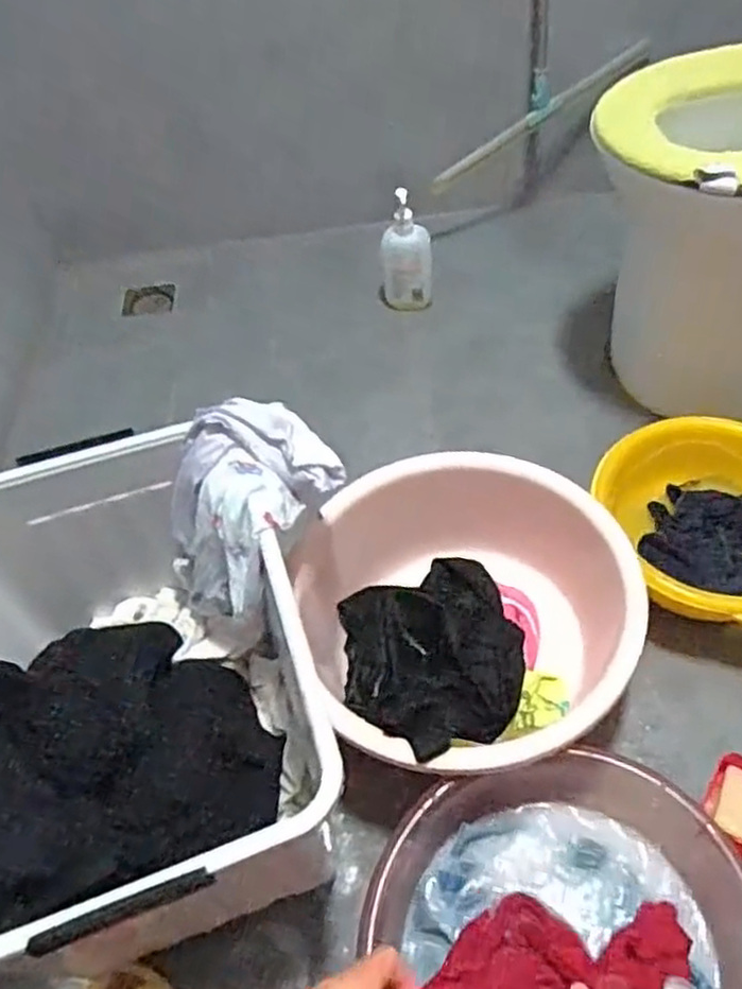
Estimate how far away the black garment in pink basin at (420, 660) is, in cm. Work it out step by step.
Edge pixels: (433, 560), (433, 759)
Physical size ≈ 22.1 cm
Apparent size = 759 - 560 = 199 px
Focal length ≈ 760 px
Depth = focal length × physical size / apparent size = 760 × 22.1 / 199 = 84.4 cm
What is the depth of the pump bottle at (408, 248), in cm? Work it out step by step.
Edge pixels: (404, 187), (404, 311)
Physical size ≈ 22.0 cm
Apparent size = 311 - 187 = 124 px
Depth = focal length × physical size / apparent size = 760 × 22.0 / 124 = 134.8 cm
